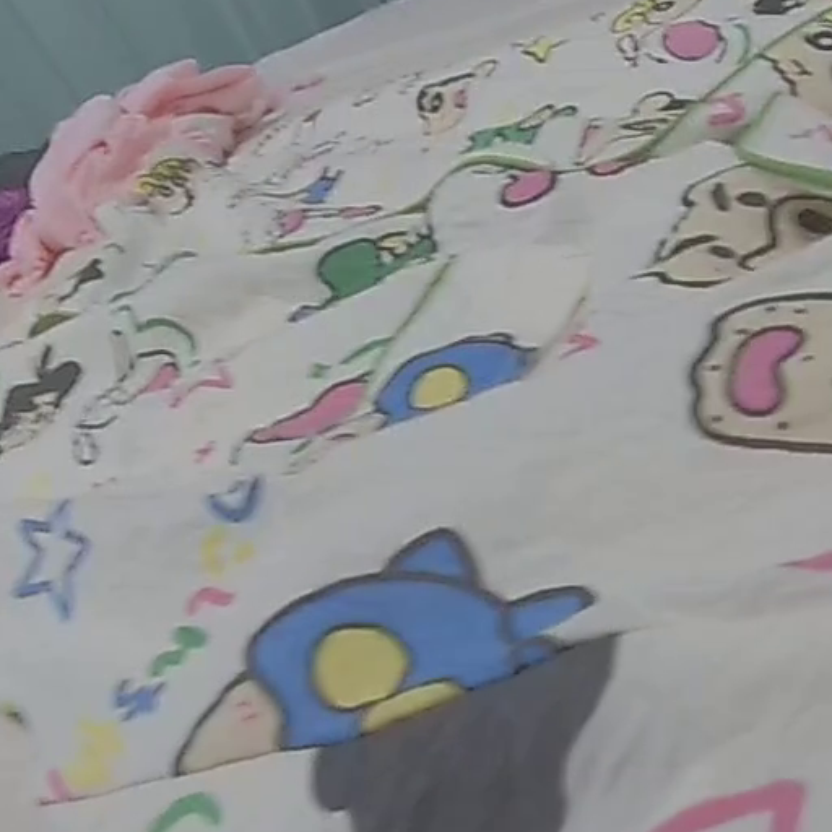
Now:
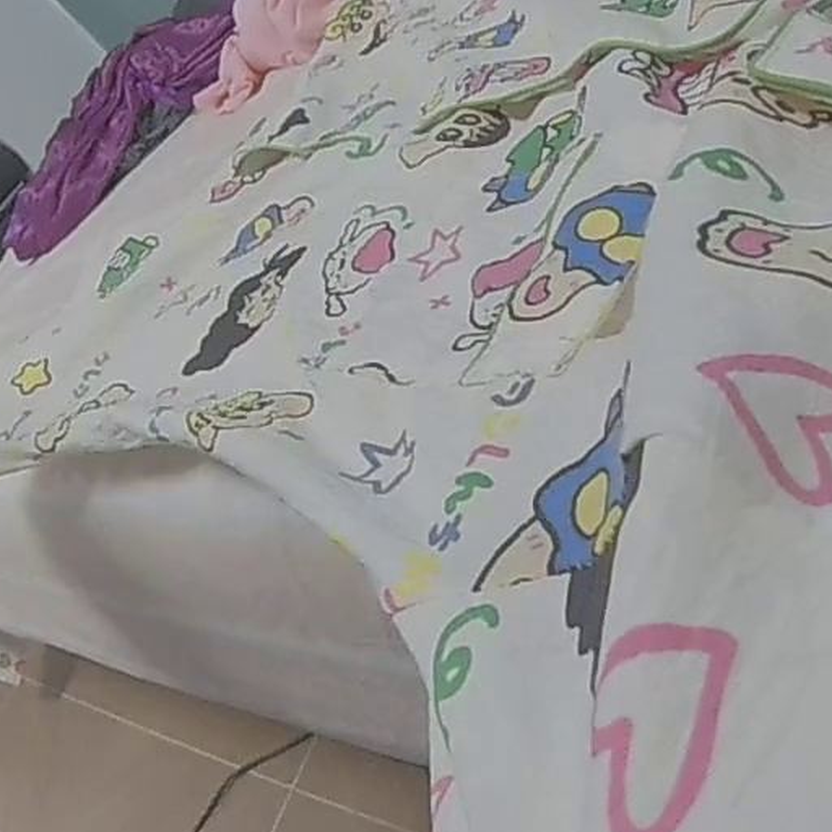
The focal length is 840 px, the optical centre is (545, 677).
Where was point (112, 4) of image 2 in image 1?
out of view
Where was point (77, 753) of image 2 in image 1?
out of view
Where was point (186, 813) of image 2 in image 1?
out of view
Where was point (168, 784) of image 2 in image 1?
out of view
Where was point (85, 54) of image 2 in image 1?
out of view
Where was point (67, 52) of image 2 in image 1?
out of view
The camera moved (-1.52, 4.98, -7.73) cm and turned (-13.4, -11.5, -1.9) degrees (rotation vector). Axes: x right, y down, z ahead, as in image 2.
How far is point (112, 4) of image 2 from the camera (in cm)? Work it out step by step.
In image 1: out of view, so can't triangulate
Depth by eye ≈ 187.6 cm
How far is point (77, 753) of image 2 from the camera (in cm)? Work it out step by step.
In image 1: out of view, so can't triangulate
Depth by eye ≈ 113.4 cm
